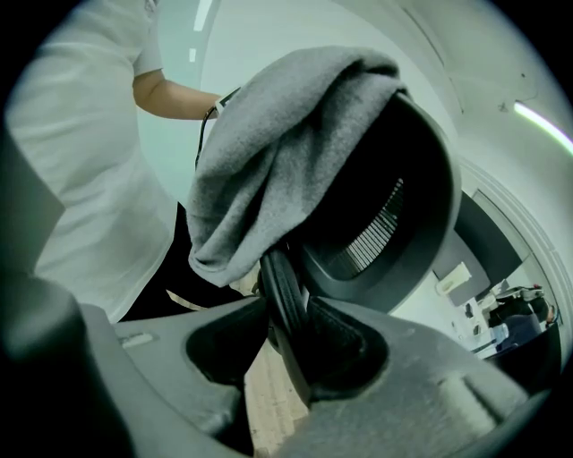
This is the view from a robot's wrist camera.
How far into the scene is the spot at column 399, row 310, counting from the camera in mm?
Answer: 383
